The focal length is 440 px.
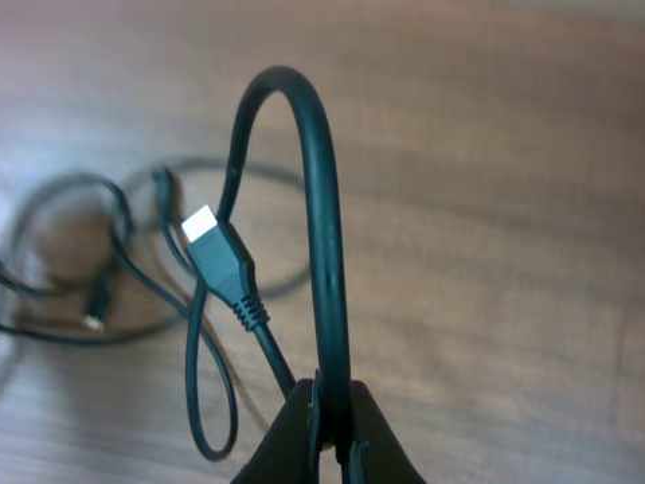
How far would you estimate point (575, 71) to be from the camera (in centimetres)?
40.4

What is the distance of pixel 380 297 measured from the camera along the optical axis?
1.139 feet

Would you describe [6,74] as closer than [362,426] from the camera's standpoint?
No

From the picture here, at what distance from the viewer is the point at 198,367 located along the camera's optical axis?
335 mm

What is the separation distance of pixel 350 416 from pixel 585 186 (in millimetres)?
379

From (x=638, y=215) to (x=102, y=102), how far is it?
1.595 ft

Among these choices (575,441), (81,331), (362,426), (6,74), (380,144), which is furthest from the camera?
(6,74)

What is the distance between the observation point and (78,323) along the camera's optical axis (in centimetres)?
34.6

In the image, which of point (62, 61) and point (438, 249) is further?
point (62, 61)

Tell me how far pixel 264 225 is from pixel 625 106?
1.143 feet

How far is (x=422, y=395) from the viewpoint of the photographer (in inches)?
12.83

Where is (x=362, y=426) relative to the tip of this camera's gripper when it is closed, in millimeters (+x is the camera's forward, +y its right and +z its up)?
(-25, 4, 5)

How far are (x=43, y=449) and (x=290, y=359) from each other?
0.624 feet

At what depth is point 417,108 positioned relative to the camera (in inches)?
15.58

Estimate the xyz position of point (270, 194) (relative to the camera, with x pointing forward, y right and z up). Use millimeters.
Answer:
(374, -44, 41)

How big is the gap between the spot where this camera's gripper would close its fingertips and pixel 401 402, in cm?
25.2

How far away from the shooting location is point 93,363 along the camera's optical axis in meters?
0.337

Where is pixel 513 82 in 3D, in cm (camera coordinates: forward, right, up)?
(40.2, 18.0, 14.9)

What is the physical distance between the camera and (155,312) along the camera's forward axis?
1.138ft

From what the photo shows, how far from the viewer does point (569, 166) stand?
1.237ft

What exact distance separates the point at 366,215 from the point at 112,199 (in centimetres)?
21.7

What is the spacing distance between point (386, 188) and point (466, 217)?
0.236ft

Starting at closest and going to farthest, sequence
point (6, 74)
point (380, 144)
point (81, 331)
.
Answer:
point (81, 331) → point (380, 144) → point (6, 74)

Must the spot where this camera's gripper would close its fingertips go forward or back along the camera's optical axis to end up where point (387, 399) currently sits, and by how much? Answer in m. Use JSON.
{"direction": "forward", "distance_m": 0.231}

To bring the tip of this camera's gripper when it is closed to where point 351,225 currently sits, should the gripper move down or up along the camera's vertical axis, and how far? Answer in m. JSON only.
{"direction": "up", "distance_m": 0.049}

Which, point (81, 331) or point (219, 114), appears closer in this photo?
point (81, 331)

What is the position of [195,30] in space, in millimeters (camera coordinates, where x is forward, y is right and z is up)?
(425, -123, 206)
